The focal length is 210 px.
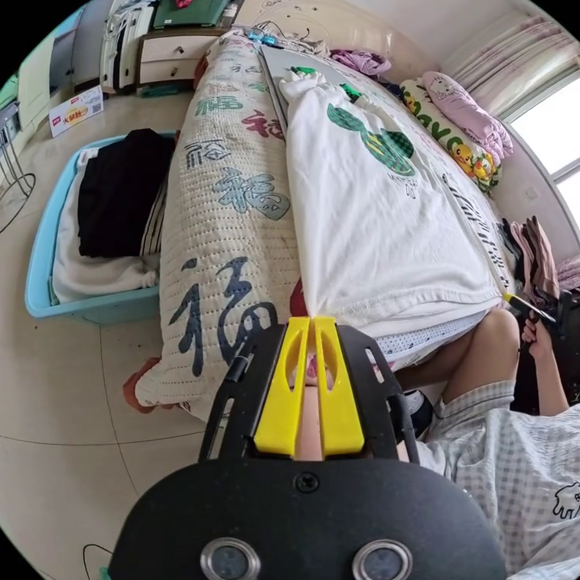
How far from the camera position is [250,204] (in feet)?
0.797

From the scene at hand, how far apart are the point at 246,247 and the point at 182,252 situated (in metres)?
0.071

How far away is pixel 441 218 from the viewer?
0.408 meters

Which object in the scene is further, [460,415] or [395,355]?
[460,415]

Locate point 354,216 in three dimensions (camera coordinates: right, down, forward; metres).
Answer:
(0.086, -0.101, 0.276)

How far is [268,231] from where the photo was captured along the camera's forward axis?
0.784 ft

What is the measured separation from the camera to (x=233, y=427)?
0.201ft

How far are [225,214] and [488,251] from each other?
0.759 meters

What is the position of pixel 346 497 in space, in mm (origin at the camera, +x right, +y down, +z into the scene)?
(12, 50, 35)

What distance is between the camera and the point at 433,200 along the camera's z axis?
0.426 metres

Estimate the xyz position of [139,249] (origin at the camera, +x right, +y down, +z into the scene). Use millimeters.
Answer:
(-352, -101, 434)

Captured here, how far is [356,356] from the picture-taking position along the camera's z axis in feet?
0.287

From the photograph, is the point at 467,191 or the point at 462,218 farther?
the point at 467,191

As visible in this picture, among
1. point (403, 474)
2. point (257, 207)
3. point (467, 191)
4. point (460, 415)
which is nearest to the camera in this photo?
point (403, 474)

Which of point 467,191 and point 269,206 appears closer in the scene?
point 269,206

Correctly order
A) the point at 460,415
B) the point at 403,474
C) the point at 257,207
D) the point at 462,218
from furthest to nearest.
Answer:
the point at 462,218
the point at 460,415
the point at 257,207
the point at 403,474

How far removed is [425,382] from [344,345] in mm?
798

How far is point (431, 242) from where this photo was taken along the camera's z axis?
34.1 cm

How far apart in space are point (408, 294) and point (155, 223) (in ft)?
1.781

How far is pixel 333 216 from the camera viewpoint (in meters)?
0.259

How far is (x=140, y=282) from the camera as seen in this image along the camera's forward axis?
37.5 centimetres

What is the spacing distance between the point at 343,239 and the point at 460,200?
23.52 inches

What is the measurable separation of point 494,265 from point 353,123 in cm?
57.8
